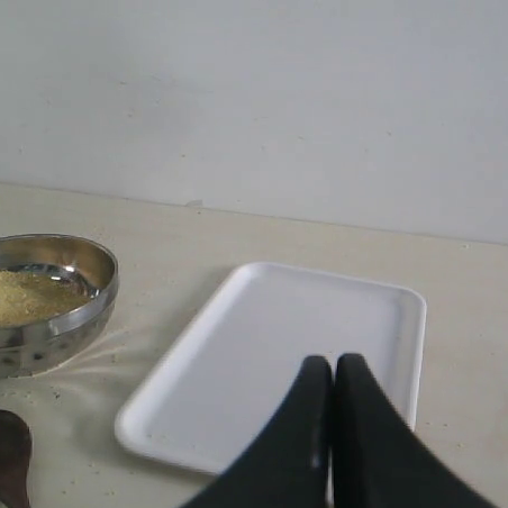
### Looking through the wrist camera, on which side of the gripper would you not find the spoon @ (x=5, y=432): left or right? Return JSON.
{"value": "right"}

### Coming at the spoon @ (x=5, y=432) from the side opposite the gripper: is that from the left or right in the image? Return JSON.
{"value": "left"}

